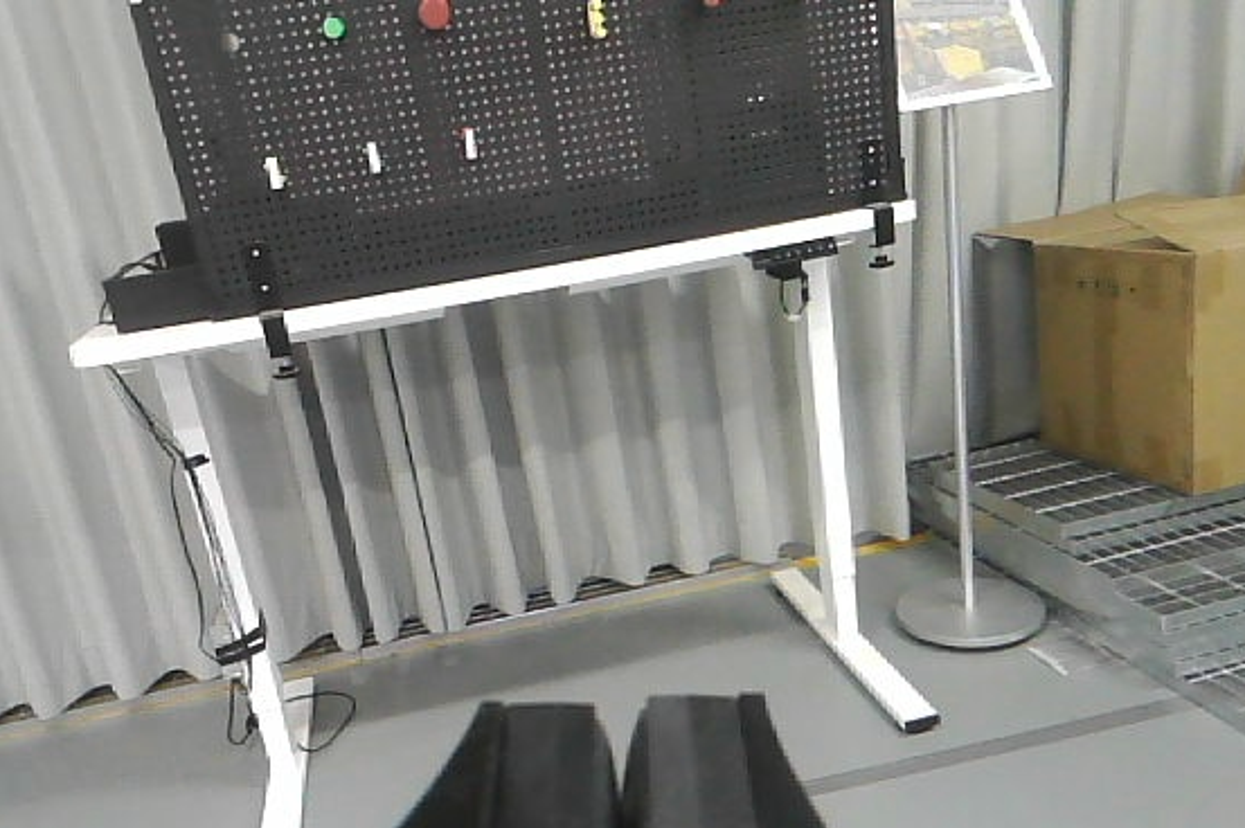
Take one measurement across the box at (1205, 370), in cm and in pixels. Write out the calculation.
Actual size ≈ 53.3 cm
Edge pixels: (1197, 201), (1211, 488)
Size in the image = √((1211 - 1197)² + (488 - 201)²) = 287 px
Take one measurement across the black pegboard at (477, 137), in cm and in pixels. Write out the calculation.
Actual size ≈ 96.7 cm
Edge pixels: (173, 159), (894, 107)
Size in the image = √((894 - 173)² + (159 - 107)²) = 723 px
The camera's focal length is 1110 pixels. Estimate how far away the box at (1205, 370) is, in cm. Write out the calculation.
Depth = focal length × actual size / size in the image = 1110 × 53.3 / 287 = 206.1 cm
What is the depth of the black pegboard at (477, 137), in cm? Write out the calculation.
Depth = focal length × actual size / size in the image = 1110 × 96.7 / 723 = 148.5 cm
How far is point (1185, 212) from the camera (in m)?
2.052
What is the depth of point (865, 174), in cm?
159.0
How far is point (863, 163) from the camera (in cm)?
158.5
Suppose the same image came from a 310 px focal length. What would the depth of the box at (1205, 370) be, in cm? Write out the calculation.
Depth = focal length × actual size / size in the image = 310 × 53.3 / 287 = 57.6 cm
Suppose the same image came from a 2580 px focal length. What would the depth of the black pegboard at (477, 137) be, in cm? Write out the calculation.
Depth = focal length × actual size / size in the image = 2580 × 96.7 / 723 = 345.1 cm
